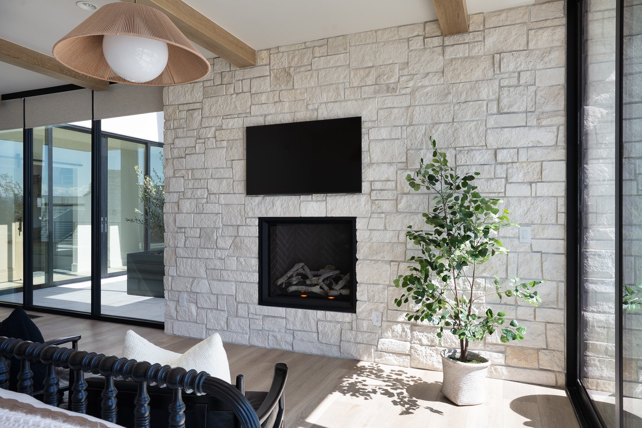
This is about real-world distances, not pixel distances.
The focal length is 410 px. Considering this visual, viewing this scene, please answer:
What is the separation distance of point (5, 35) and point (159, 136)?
140 centimetres

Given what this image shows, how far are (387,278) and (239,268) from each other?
1296 mm

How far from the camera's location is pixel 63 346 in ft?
11.9

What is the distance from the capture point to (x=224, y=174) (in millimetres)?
3635

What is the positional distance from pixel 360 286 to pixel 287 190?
0.97 meters

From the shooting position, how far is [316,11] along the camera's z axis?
9.41 ft

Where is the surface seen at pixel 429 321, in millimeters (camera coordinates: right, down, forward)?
(657, 649, 2482)

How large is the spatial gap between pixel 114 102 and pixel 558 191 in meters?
4.15

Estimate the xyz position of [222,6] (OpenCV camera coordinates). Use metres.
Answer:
(-0.66, -1.41, 2.78)

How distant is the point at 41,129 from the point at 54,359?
190 inches

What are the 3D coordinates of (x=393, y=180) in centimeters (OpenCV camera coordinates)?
(54, -25, 307)

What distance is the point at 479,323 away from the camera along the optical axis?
8.16 ft

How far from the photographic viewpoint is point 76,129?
456 centimetres

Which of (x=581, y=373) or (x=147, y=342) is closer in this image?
(x=147, y=342)

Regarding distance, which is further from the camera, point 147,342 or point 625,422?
point 625,422

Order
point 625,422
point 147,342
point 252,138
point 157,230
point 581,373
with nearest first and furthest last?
point 147,342
point 625,422
point 581,373
point 252,138
point 157,230

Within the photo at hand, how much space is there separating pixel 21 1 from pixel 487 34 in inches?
125

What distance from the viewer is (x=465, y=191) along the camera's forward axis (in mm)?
2533

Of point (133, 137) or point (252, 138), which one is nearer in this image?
point (252, 138)

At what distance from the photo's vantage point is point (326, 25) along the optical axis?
10.1 feet

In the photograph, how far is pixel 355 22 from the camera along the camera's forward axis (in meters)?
3.02

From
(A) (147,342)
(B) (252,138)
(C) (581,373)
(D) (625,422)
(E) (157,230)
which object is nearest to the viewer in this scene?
(A) (147,342)

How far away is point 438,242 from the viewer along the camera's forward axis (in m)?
2.54
